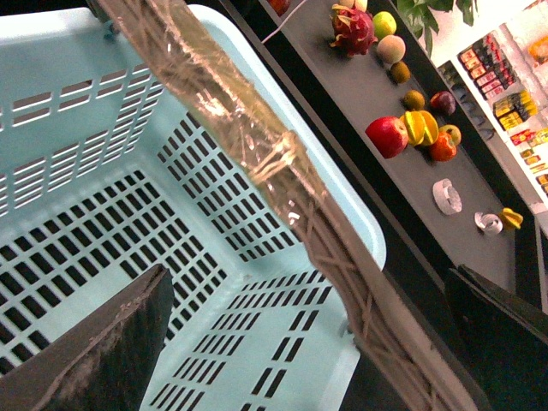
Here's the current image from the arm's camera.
**Question:** Checking alignment with the handle located at (257,145): does the arm go left or right?
[A] left
[B] right
**Answer:** A

**Question:** In the wrist-mounted camera's frame, is an up or a down shift needed to point at the handle located at (257,145)?
[A] down
[B] up
**Answer:** B

